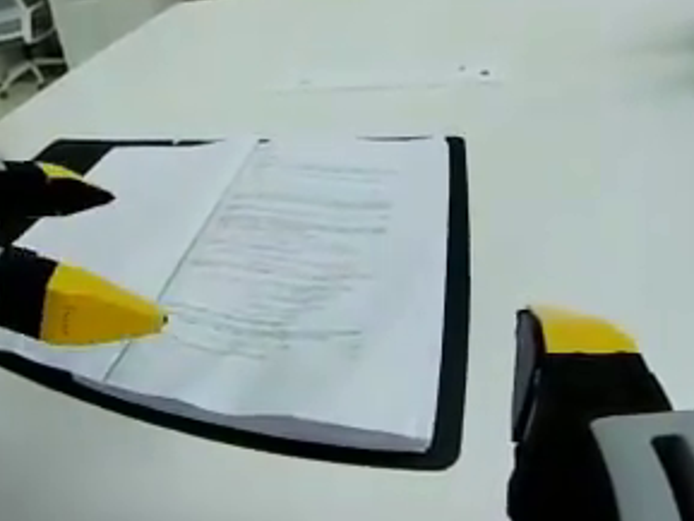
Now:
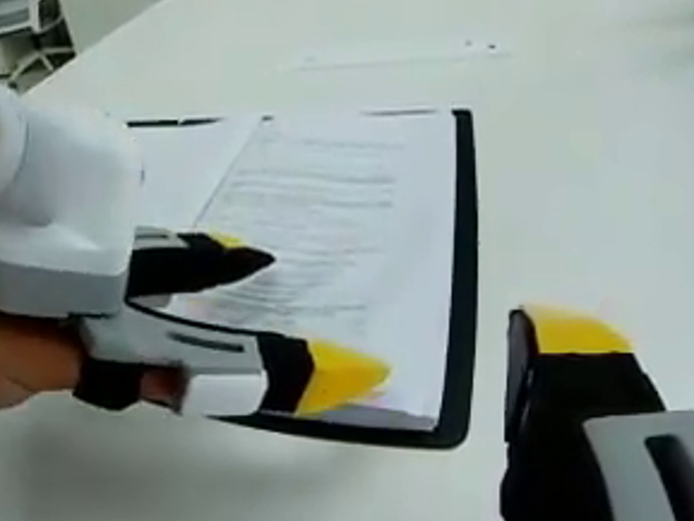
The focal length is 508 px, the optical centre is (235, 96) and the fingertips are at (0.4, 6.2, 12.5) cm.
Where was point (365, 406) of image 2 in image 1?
[358, 428]
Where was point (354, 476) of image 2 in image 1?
[347, 494]
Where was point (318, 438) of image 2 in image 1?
[311, 459]
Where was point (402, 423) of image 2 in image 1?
[394, 445]
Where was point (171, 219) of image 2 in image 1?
[168, 242]
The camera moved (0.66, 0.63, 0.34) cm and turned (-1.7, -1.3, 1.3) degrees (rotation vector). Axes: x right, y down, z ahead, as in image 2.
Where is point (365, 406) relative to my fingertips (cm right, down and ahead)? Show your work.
Match in image 1: (358, 428)
Lens distortion: too large to triangulate
Depth ≈ 19.8 cm
Right of the camera ≈ 6.0 cm
Down from the camera ≈ 14.3 cm
From the fingertips = (right, down, depth) - fingertips = (6.0, 14.3, 19.8) - (0.4, 6.2, 12.5) = (5.6, 8.1, 7.3) cm
Between the fingers? no
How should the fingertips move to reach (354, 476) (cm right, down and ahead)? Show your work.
Match in image 1: (347, 494)
Lens distortion: too large to triangulate
Depth ≈ 17.7 cm
Right of the camera ≈ 5.3 cm
Down from the camera ≈ 17.1 cm
From the fingertips = (right, down, depth) - fingertips = (5.3, 17.1, 17.7) - (0.4, 6.2, 12.5) = (4.9, 10.9, 5.2) cm
Between the fingers? no
